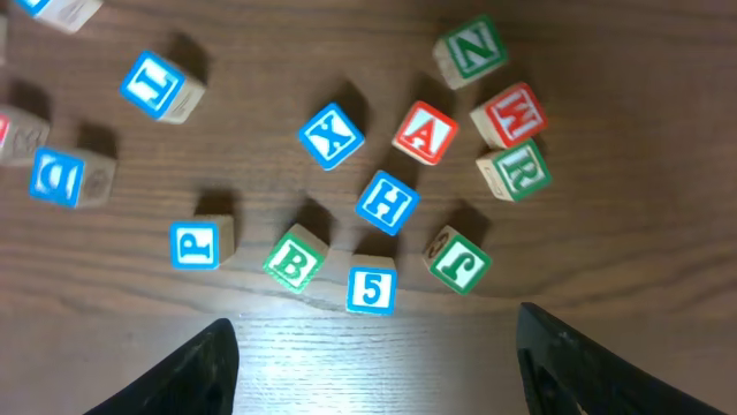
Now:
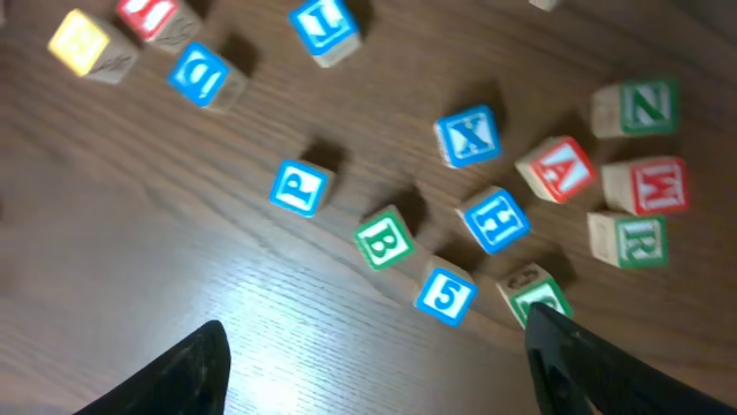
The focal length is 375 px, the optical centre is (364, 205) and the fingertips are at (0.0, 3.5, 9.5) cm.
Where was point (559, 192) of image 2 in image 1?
[430, 154]
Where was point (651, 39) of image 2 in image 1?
out of view
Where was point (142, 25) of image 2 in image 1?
out of view
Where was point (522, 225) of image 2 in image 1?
[411, 197]
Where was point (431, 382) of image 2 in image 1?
[405, 371]
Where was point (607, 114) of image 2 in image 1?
[448, 67]
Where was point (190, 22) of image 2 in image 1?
[31, 130]
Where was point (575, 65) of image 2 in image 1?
[405, 32]
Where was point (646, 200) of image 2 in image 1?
[510, 131]
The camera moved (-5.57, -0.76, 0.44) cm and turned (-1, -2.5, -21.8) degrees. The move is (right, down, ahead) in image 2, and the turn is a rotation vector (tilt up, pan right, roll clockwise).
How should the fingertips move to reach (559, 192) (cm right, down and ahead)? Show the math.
Match in image 1: (430, 154)
Lens distortion: small
Without the rotation = (430, 154) rotated by (1, 2.5, 21.8) degrees = (462, 179)
Shift in x = 462 − 559 = -97 px
Pixels from centre = 462 − 364 = 98 px
Depth = (focal length × move right − pixels from centre × move ahead) ÷ shift = (375 × (-5.57) − 98 × 0.44) ÷ (-97) = (-2088.75 − 43.12) ÷ (-97) = -2131.87 ÷ (-97) = 22.0 cm
Right of the camera = (x − centre x) × depth ÷ focal length = (559 − 364) × 22.0 ÷ 375 = 11.4 cm
Down from the camera = (y − centre y) × depth ÷ focal length = (192 − 205) × 22.0 ÷ 375 = -0.8 cm
Offset = (right, down, depth) − fingertips = (11.4, -0.8, 22.0) − (0.0, 3.5, 9.5) = (11.4, -4.3, 12.5) cm
Would the fingertips close on that exact spot? no
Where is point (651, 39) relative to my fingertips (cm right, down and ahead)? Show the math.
Match in image 1: out of view, so can't triangulate
Depth by eye ≈ 23.2 cm
Right of the camera ≈ 18.0 cm
Down from the camera ≈ -10.4 cm
Offset = (right, down, depth) − fingertips = (18.0, -10.4, 23.2) − (0.0, 3.5, 9.5) = (18.0, -13.9, 13.7) cm
Would the fingertips close on that exact spot? no
